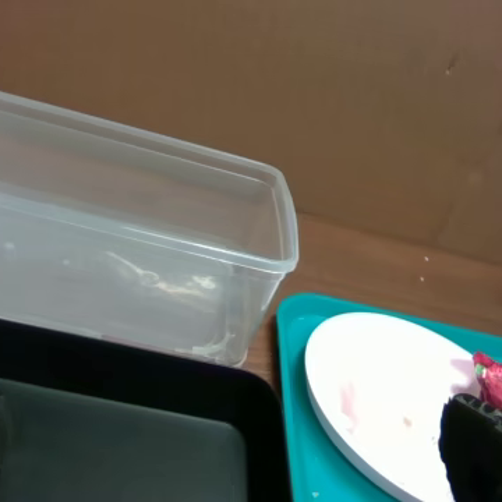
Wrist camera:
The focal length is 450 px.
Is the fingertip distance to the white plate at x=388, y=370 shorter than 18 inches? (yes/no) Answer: Yes.
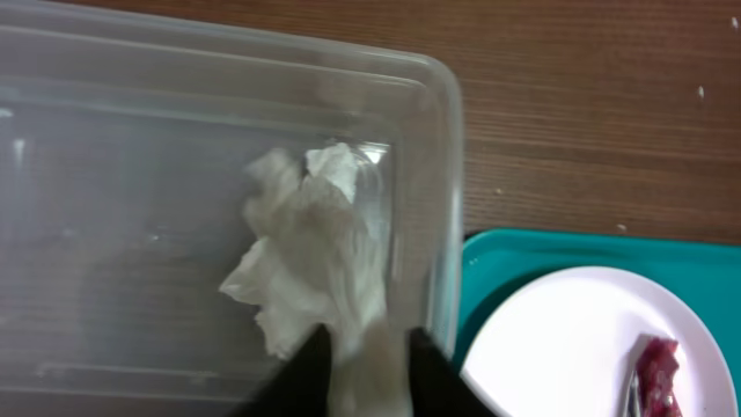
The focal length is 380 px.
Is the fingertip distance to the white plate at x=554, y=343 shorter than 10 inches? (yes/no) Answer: Yes.
